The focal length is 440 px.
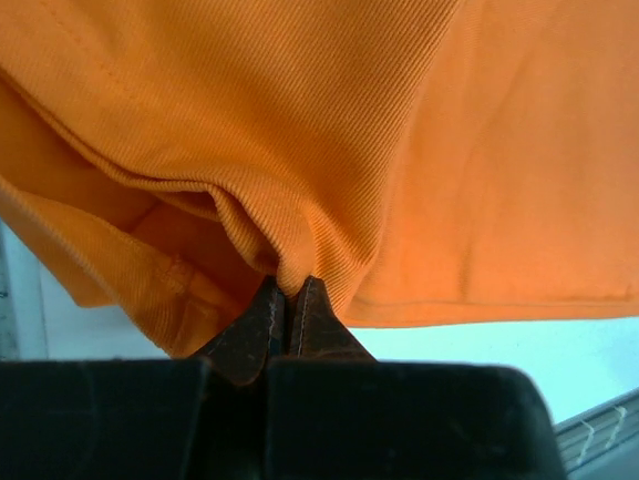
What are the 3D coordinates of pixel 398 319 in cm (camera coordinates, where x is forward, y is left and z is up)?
(25.9, -4.7, -4.7)

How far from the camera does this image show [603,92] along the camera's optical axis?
0.848 ft

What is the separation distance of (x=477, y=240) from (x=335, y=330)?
7.61 inches

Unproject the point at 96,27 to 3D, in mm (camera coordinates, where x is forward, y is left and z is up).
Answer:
(129, 67, 64)

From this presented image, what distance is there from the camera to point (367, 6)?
0.444 ft

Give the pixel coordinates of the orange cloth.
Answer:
[411, 135]

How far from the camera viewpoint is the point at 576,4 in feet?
0.729

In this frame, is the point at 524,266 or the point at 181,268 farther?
the point at 524,266

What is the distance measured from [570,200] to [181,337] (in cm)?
26.2

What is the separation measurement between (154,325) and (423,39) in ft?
0.435

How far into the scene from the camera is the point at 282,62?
14.2cm

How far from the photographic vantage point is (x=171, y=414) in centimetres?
3.6

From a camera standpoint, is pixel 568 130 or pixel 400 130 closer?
pixel 400 130

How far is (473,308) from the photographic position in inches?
11.33

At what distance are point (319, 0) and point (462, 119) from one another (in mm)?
113

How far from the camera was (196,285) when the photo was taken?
0.164 m

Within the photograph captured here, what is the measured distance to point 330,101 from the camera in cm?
14.6

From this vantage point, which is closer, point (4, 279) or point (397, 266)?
point (4, 279)
